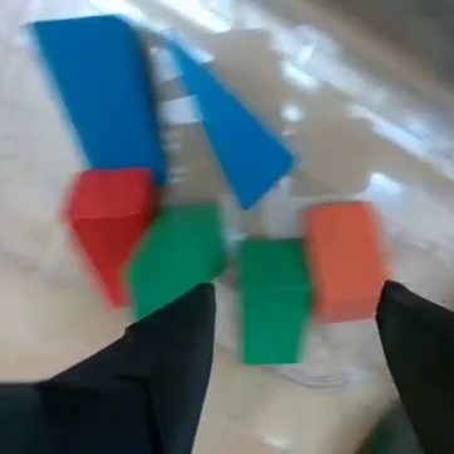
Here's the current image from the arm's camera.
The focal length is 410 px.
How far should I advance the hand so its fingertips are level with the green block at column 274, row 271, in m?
Estimated 0.056 meters.
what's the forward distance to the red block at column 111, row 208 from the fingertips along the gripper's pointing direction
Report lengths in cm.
4.9 centimeters forward.
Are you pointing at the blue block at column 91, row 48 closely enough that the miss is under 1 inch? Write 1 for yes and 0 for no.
0
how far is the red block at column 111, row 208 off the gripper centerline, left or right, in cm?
From here, 6.7 centimeters to the left.
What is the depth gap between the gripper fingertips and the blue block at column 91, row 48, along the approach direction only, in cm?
5.1 centimeters from the fingertips.
